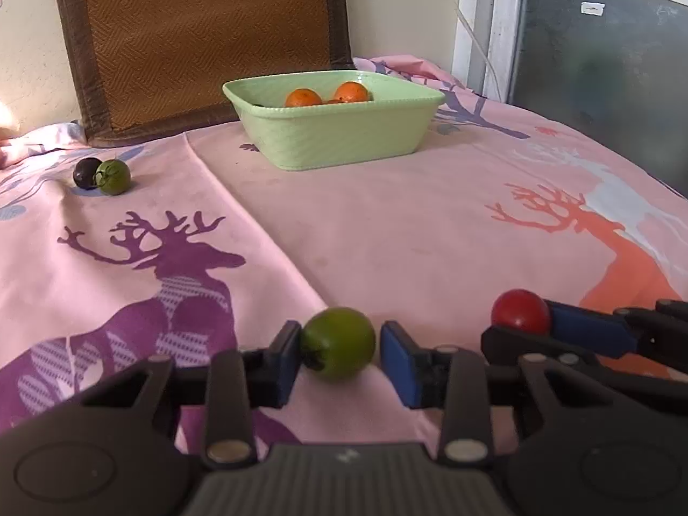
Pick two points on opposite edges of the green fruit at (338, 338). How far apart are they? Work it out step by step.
Actual size: about 2.8 cm
Edge pixels: (338, 307), (338, 380)
Apparent size = 380 - 307 = 73 px
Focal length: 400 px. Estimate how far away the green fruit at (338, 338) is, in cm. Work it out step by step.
Depth = focal length * actual size / apparent size = 400 * 2.8 / 73 = 15.3 cm
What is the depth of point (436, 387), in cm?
10.4
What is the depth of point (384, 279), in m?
0.204
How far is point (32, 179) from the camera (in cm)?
30.0
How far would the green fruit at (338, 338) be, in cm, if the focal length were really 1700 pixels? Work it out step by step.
Depth = focal length * actual size / apparent size = 1700 * 2.8 / 73 = 65.2 cm
